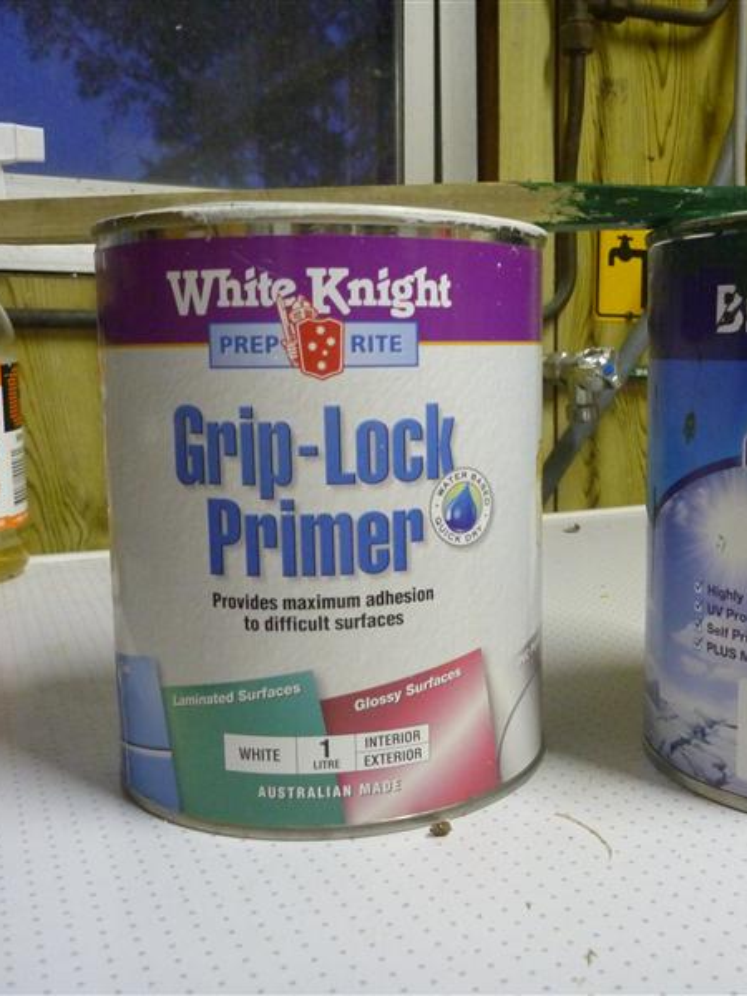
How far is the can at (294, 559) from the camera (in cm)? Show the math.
Edges: (318, 204), (318, 835)
True size: about 16.2 cm
Size in the image = 835 - 204 = 631 px
Focal length: about 1080 px
Distance from the camera = focal length * true size / size in the image = 1080 * 16.2 / 631 = 27.7 cm
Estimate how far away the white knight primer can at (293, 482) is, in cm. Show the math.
Edges: (321, 203), (321, 835)
True size: about 16.2 cm
Size in the image = 835 - 203 = 632 px
Distance from the camera = focal length * true size / size in the image = 1080 * 16.2 / 632 = 27.7 cm
